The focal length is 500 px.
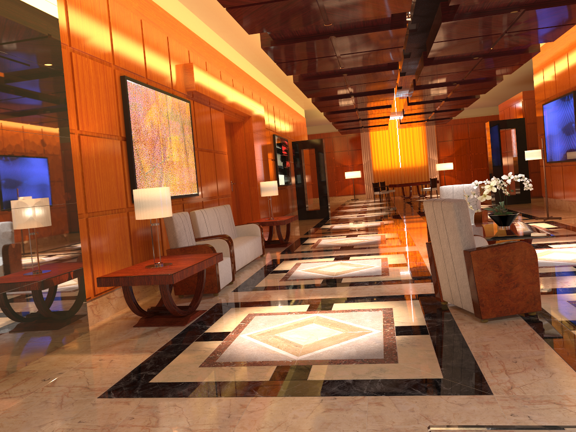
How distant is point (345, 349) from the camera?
3.53 metres

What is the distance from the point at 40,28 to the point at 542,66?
11.7m

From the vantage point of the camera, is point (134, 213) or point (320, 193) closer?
point (134, 213)

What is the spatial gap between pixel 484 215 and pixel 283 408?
16.4 ft

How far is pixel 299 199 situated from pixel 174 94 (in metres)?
8.95

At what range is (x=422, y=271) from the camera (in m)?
5.99

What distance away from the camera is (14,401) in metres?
3.10

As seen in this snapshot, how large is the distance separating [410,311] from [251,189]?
706 centimetres

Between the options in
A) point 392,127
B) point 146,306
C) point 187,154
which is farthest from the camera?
point 392,127

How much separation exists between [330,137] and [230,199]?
18283mm

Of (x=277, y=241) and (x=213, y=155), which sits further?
(x=277, y=241)

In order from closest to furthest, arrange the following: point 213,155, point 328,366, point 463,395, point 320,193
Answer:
point 463,395, point 328,366, point 213,155, point 320,193

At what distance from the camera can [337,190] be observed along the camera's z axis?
88.9 feet

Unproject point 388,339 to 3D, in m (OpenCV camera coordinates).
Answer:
(0.74, 1.05, 3.65)

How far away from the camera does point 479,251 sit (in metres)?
3.77

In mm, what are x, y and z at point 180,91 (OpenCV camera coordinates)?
(-1598, -1544, 7392)

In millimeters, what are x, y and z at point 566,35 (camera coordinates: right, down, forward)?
(5913, -3413, 10573)

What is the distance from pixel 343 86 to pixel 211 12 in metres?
3.92

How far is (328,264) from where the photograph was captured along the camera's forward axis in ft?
23.3

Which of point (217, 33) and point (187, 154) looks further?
point (217, 33)

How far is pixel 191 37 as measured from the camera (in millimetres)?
8121

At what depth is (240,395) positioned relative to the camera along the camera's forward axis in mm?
2902

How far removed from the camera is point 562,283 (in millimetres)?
4858
